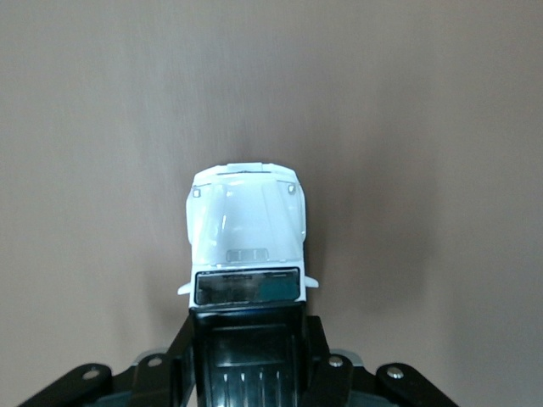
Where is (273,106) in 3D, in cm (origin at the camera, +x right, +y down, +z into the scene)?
(0.0, -4.8, 15.7)

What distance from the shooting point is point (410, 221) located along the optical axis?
166mm

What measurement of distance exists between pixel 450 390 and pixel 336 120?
0.521ft

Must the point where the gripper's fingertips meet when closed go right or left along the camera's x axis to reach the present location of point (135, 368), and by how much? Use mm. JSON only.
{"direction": "left", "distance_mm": 39}

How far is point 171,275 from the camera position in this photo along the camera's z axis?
0.17 meters

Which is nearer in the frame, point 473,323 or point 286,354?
point 286,354

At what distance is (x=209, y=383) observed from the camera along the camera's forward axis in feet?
0.40

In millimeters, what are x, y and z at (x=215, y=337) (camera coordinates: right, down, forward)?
(-21, 48, 121)

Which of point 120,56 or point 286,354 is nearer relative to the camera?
point 286,354

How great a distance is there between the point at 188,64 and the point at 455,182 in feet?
0.47

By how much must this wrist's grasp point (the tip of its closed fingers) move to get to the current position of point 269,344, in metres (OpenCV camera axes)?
(0.009, -0.011, -0.043)

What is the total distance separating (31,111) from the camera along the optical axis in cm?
15.2

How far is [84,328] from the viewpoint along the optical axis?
16.6cm

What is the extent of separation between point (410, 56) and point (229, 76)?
8.7 centimetres

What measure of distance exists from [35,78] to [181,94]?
6.7 cm

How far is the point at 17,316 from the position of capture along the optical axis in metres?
0.16

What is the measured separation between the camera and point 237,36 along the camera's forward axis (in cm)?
15.2

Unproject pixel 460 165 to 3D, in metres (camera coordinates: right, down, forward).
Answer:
(0.093, -0.021, 0.164)

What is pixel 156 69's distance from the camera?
0.500 ft

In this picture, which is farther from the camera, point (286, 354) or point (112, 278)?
point (112, 278)

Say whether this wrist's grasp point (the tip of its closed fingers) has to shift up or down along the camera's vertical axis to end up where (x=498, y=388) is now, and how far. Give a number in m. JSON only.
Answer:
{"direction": "down", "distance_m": 0.038}

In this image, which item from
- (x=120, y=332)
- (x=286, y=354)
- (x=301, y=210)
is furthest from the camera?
(x=120, y=332)

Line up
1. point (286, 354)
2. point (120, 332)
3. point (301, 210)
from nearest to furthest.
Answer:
point (286, 354) < point (301, 210) < point (120, 332)

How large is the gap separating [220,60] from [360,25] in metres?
0.07

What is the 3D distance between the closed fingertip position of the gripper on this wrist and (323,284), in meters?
0.04

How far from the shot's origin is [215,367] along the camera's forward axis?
12.1 cm
